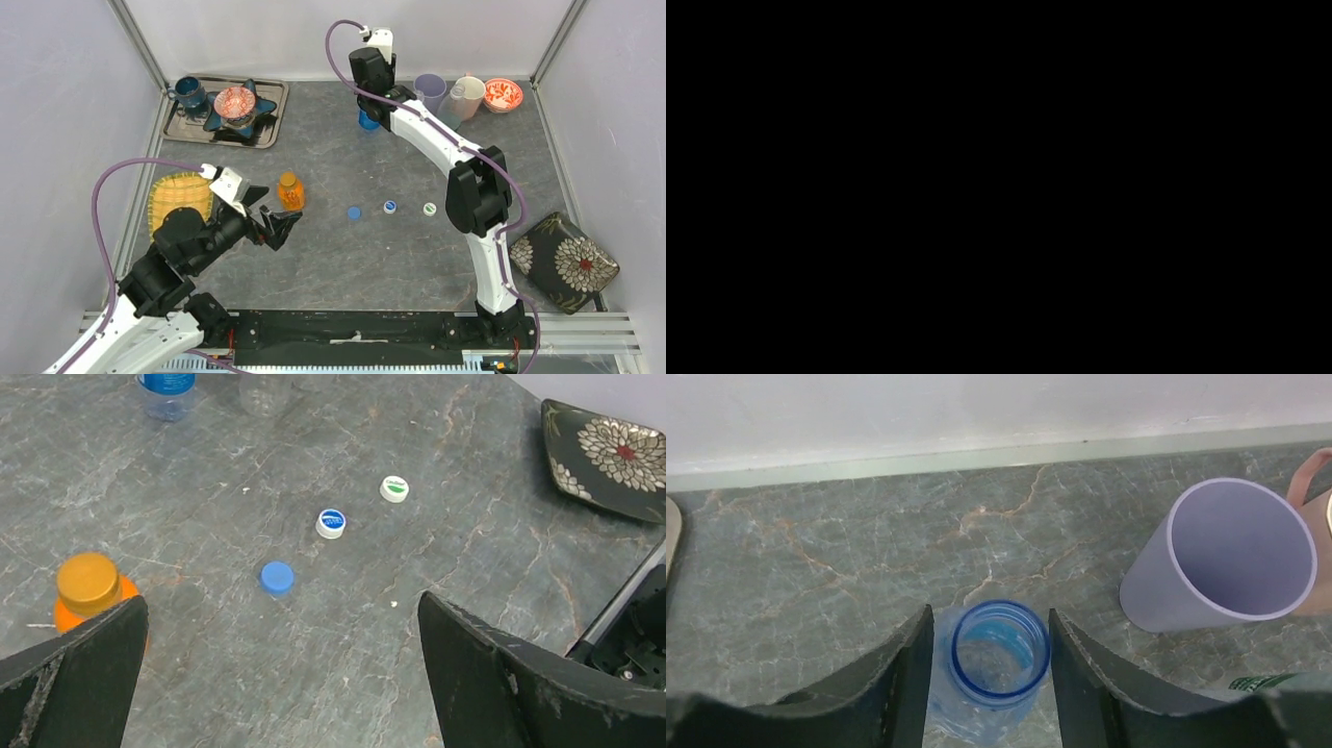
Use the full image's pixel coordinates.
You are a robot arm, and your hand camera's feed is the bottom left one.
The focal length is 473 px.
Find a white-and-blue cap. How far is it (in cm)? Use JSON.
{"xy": [330, 523], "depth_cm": 50.4}
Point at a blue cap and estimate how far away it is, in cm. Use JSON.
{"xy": [276, 576], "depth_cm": 46.2}
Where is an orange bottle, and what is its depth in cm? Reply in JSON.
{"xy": [89, 586], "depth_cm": 31.0}
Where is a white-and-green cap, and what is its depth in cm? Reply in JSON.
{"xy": [395, 489], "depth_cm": 55.2}
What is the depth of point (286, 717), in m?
0.399
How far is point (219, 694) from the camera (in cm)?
40.1
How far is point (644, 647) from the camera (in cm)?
48.0
